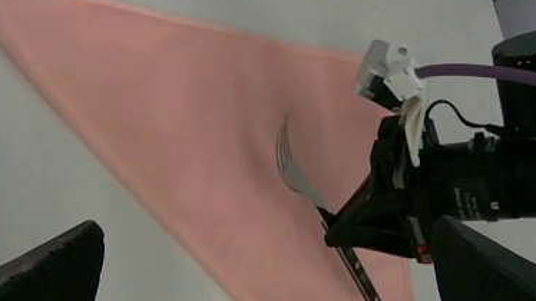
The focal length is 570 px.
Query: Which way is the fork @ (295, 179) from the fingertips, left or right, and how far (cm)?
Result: 3.0 centimeters right
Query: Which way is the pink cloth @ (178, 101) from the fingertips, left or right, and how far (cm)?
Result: 7.6 centimeters left
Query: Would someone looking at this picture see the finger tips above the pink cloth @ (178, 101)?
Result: no
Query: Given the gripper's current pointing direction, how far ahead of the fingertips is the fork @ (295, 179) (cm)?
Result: 24.1 centimeters
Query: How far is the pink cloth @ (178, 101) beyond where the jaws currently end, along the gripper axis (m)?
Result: 0.268 meters
